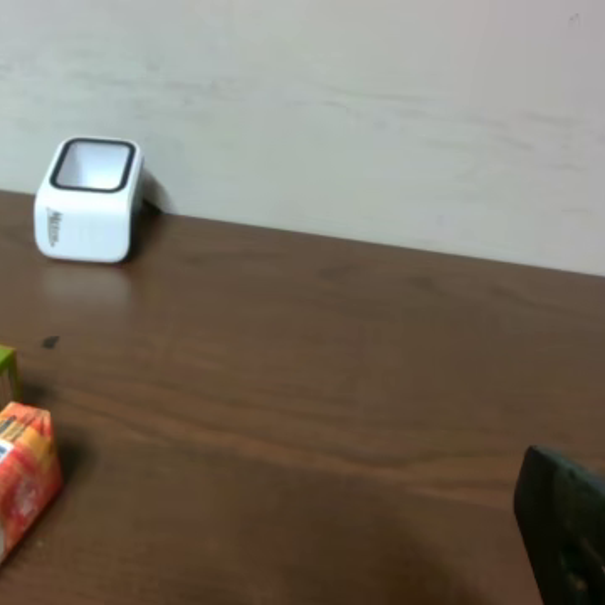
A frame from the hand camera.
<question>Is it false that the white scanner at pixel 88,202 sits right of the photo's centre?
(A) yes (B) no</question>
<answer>(A)</answer>
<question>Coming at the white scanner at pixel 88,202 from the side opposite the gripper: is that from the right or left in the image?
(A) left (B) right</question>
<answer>(A)</answer>
